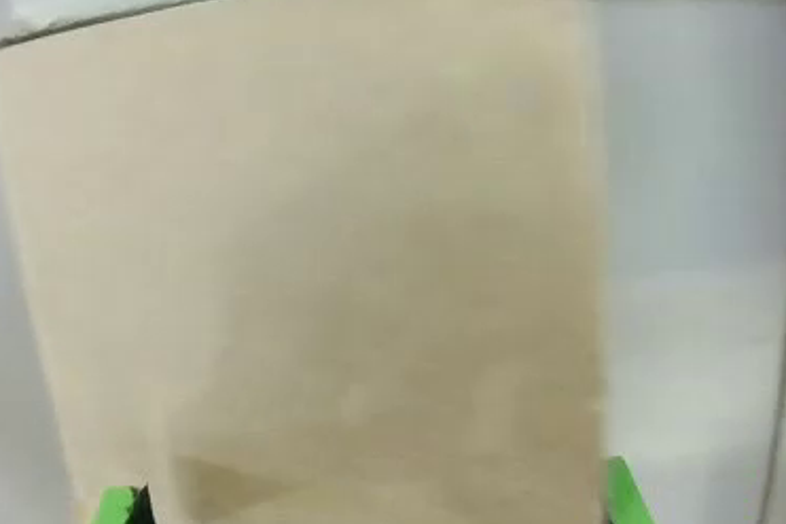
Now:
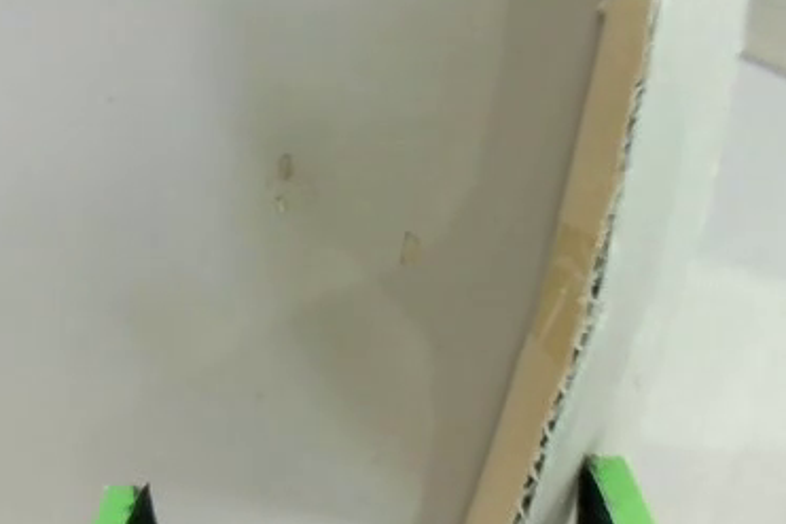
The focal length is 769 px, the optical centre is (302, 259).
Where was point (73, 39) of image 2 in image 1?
out of view
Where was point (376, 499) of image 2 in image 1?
out of view
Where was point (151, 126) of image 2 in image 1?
out of view
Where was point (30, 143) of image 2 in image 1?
out of view
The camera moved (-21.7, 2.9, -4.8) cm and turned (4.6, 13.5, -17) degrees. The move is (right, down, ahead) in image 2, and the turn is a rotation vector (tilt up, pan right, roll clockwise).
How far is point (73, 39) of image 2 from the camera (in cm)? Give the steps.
In image 1: out of view, so can't triangulate
Depth by eye ≈ 28.0 cm
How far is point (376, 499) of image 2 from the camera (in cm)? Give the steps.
In image 1: out of view, so can't triangulate
Depth by eye ≈ 32.1 cm
